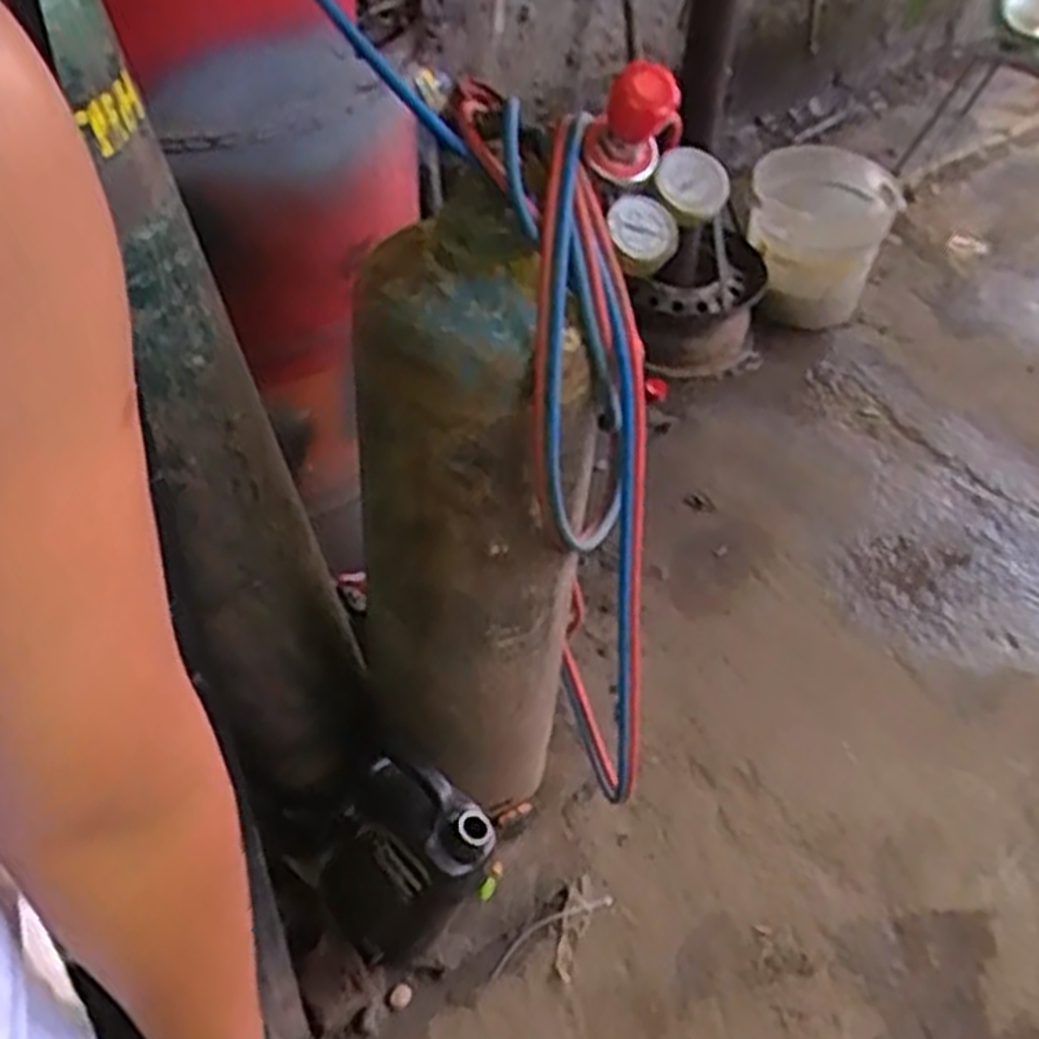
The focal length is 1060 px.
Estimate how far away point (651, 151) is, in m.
0.906
